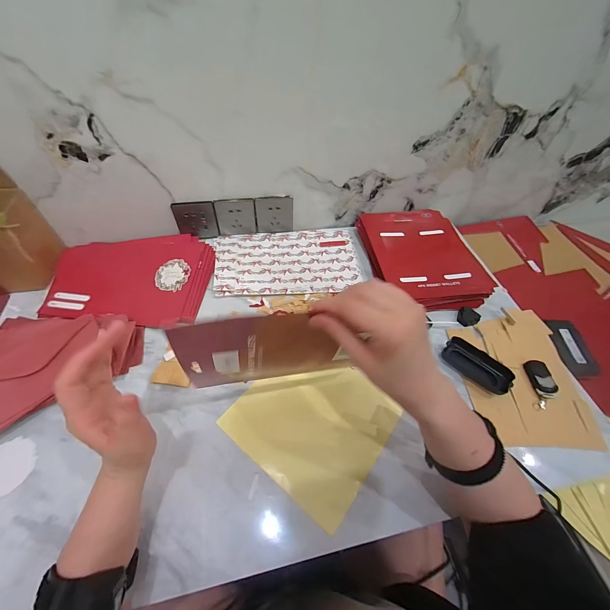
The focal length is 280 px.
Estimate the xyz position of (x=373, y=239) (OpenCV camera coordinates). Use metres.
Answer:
(0.152, -0.144, 0.622)

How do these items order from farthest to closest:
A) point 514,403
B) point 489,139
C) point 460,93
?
1. point 489,139
2. point 460,93
3. point 514,403

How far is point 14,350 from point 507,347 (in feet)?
2.73

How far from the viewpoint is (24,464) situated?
37.4 cm

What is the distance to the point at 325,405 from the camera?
44.1 cm

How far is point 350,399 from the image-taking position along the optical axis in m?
0.45

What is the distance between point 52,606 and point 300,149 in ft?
2.24

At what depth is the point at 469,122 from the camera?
56.1 centimetres

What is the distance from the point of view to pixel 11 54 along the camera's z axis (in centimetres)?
37.0

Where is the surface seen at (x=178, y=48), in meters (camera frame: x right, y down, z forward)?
(-0.179, -0.363, 0.397)

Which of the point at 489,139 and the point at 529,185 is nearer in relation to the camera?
the point at 489,139

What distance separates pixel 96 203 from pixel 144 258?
0.424ft

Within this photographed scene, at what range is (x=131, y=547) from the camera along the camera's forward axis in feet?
0.97

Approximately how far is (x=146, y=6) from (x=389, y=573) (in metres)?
0.88

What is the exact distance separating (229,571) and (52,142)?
0.67 m

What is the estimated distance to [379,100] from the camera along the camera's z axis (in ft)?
1.67

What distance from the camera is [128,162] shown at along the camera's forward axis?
19.73 inches

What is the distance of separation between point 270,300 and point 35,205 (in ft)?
1.52

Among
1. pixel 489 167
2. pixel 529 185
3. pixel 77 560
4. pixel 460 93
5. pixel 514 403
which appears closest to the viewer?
pixel 77 560

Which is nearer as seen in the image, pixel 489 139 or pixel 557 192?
pixel 489 139

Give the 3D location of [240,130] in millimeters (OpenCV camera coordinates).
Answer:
(-115, -312, 503)

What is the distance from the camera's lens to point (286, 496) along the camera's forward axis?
0.37 meters

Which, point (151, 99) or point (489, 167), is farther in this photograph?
point (489, 167)
